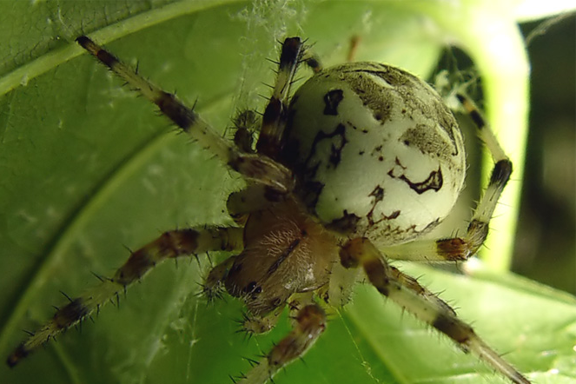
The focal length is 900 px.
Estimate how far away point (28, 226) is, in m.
0.048
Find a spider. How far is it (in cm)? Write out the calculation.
Pixel: (320, 210)
Edges: (11, 354), (498, 145)
Apparent size = √((498 - 11)² + (354 - 145)²) = 530 px
True size ≈ 2.6 cm
Distance = focal length · true size / apparent size = 900 · 2.6 / 530 = 4.4 cm
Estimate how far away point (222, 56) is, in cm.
4.9
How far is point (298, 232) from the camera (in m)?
0.048
